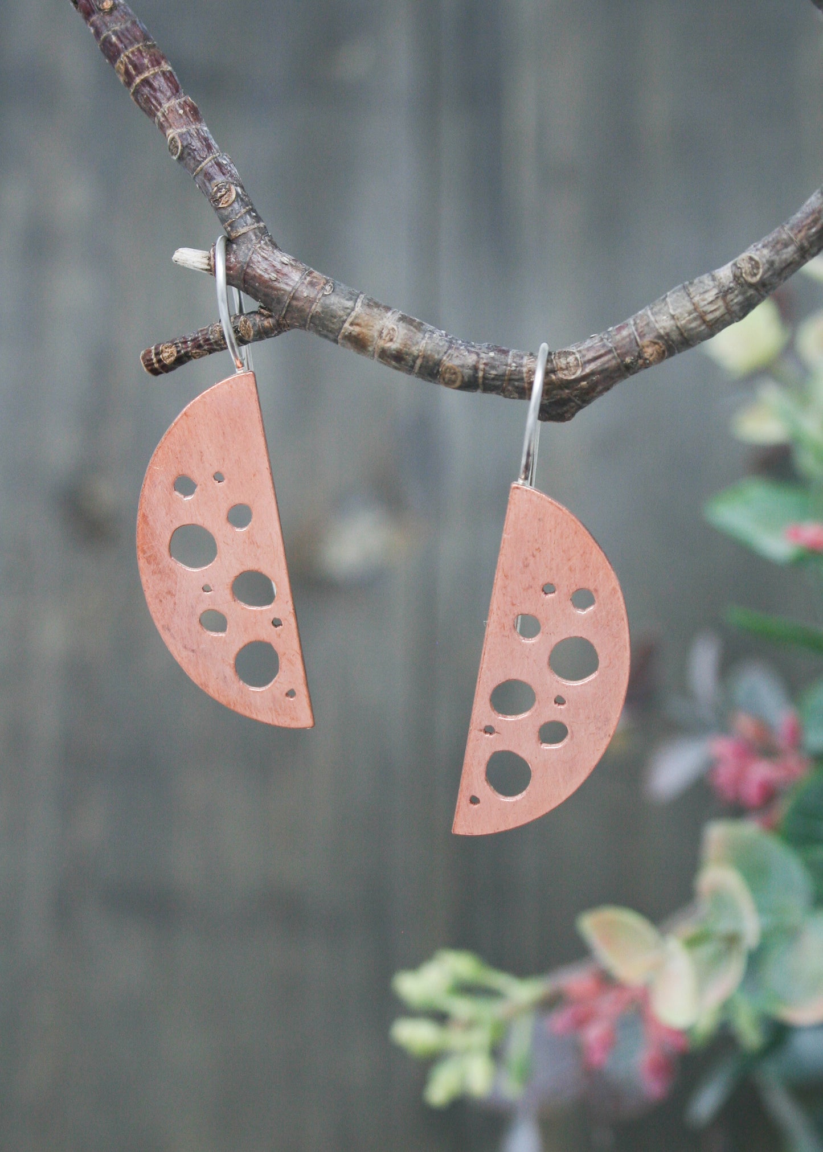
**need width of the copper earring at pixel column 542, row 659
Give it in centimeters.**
1.7 cm

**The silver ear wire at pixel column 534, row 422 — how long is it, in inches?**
0.6 in

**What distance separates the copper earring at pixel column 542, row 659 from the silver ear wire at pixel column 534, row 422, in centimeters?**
2.7 cm

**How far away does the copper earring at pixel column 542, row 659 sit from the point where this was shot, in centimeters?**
16.0 cm

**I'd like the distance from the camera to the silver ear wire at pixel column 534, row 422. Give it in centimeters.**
15.4 cm

